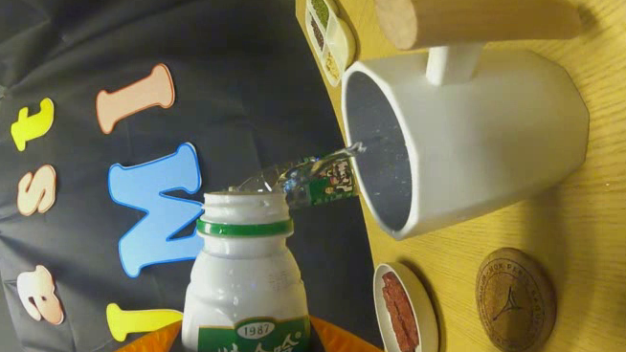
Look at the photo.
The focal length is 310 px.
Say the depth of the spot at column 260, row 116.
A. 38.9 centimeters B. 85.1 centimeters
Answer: B
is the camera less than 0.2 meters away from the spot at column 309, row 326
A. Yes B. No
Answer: A
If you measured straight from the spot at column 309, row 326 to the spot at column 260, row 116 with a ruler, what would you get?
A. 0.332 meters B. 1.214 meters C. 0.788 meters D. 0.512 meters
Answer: C
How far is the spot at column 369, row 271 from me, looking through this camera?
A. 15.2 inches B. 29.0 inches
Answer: B
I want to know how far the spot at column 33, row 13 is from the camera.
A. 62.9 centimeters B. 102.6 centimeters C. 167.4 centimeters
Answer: A
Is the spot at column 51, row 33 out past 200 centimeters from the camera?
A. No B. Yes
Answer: A
